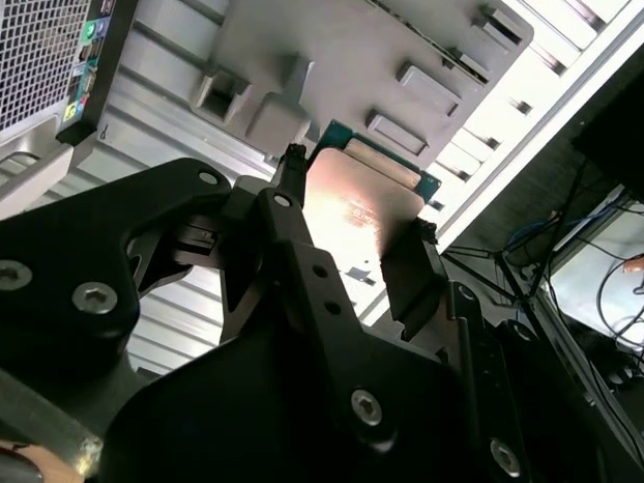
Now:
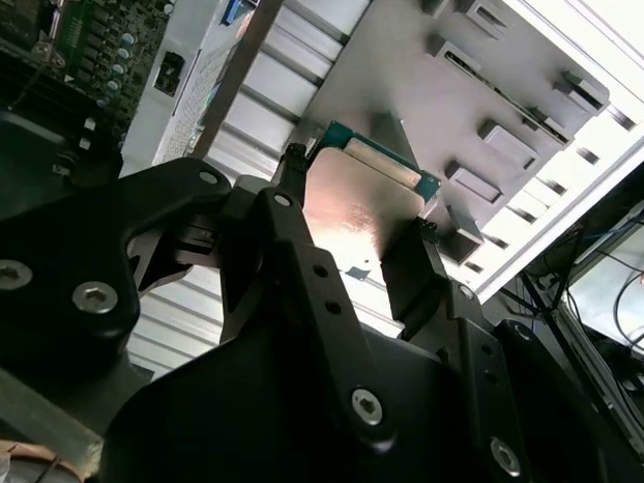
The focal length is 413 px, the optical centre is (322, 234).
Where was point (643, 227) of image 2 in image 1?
[625, 213]
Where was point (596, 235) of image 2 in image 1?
[575, 221]
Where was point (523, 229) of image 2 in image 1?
[458, 188]
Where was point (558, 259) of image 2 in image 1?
[538, 248]
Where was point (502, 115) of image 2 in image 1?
[420, 56]
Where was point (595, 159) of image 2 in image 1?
[528, 108]
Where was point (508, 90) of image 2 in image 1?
[420, 24]
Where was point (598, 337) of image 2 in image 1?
[582, 329]
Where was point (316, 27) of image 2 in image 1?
out of view
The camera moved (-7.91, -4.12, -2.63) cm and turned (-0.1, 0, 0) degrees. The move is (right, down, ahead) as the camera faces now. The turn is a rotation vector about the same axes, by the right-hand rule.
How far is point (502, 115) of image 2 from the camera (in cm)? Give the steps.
Same point in image 1: (420, 56)
Lens distortion: small
Without the rotation = (420, 56) rotated by (0.1, 0, 0) degrees = (420, 55)
Parallax in x = 420 - 502 = -82 px
Pixels from centre = 420 - 322 = 98 px
Depth = (focal length × move right - pixels from centre × move ahead) / parallax = (413 × (-7.91) - 98 × (-2.63)) / (-82) = (-3266.83 - (-257.74)) / (-82) = -3009.09 / (-82) = 36.7 cm
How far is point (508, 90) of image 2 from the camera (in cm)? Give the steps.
Same point in image 1: (420, 24)
Lens distortion: small
Without the rotation = (420, 24) rotated by (0.1, 0, 0) degrees = (420, 23)
Parallax in x = 420 - 508 = -88 px
Pixels from centre = 420 - 322 = 98 px
Depth = (focal length × move right - pixels from centre × move ahead) / parallax = (413 × (-7.91) - 98 × (-2.63)) / (-88) = (-3266.83 - (-257.74)) / (-88) = -3009.09 / (-88) = 34.2 cm
